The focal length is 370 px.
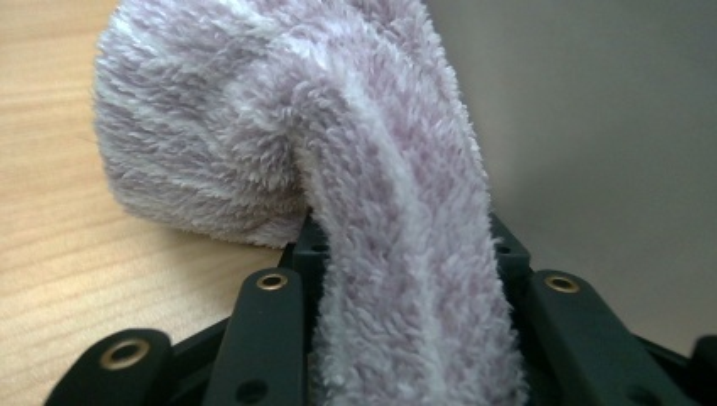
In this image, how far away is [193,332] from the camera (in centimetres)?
10.9

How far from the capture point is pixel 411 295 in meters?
0.068

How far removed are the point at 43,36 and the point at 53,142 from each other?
8.7 cm

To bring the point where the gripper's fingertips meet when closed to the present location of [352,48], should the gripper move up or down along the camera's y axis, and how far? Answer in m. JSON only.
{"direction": "up", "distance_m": 0.041}

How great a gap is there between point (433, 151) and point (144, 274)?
0.100m

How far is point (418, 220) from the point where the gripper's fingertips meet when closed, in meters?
0.042

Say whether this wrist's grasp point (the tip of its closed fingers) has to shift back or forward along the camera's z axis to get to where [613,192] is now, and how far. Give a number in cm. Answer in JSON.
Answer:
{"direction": "forward", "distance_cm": 4.1}

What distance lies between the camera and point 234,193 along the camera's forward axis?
96mm

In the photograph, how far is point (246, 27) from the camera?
7.9cm

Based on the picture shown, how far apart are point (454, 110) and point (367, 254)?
3.8 centimetres

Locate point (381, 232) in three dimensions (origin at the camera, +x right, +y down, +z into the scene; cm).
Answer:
(0.4, 0.6, 7.3)

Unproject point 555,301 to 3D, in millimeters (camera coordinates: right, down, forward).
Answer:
(37, 18, 68)

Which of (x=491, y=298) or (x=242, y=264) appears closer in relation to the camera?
(x=491, y=298)

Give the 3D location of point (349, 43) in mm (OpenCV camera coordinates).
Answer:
(-2, -35, 80)

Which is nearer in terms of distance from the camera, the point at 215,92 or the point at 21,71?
the point at 215,92

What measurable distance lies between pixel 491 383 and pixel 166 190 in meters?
0.088

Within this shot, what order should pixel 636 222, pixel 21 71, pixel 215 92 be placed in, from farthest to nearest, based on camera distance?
pixel 21 71
pixel 636 222
pixel 215 92

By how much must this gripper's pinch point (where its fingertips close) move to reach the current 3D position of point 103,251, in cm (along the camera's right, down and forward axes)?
(-9.5, 0.9, 0.8)

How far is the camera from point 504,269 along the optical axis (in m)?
0.079

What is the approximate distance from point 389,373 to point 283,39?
2.79 inches

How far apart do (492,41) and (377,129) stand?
0.608 ft

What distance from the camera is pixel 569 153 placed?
0.548 ft

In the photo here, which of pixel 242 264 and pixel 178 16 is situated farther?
pixel 242 264

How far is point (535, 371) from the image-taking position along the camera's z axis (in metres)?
0.068

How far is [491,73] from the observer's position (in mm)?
201

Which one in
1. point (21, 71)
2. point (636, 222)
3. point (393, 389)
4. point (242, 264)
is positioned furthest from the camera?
point (21, 71)

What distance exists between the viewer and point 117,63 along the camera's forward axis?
8.3 cm
